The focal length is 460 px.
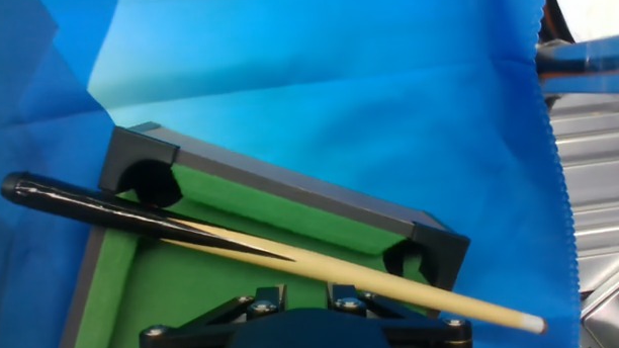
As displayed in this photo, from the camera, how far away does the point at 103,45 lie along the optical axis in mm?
331

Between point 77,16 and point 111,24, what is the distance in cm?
2.4

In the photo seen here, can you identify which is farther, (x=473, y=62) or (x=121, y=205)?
(x=473, y=62)

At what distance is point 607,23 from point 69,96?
41.2 centimetres

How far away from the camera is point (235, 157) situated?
0.325m

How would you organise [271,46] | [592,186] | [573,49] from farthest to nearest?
1. [592,186]
2. [271,46]
3. [573,49]

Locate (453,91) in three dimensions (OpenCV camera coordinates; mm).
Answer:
(112, -64, 354)

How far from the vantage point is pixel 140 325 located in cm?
31.1

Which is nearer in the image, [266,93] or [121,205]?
[121,205]

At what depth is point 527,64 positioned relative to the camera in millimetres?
304

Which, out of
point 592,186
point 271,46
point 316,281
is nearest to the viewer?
point 316,281

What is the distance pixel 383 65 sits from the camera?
347mm

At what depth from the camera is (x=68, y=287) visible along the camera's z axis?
358 millimetres

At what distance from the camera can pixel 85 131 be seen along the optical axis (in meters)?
0.340

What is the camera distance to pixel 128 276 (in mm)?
304

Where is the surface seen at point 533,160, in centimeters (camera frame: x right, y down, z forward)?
(17.2, -1.1, 35.1)

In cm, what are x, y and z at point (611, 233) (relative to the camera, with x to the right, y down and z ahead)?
(25.5, 5.0, 38.5)

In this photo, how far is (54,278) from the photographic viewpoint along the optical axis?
356 mm

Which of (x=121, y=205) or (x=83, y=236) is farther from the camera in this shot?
(x=83, y=236)

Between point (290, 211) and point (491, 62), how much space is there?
198 millimetres

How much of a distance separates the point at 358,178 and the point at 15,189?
0.227 meters

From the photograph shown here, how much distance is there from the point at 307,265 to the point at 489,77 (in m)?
0.205

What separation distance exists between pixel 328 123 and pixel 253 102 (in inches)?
2.33
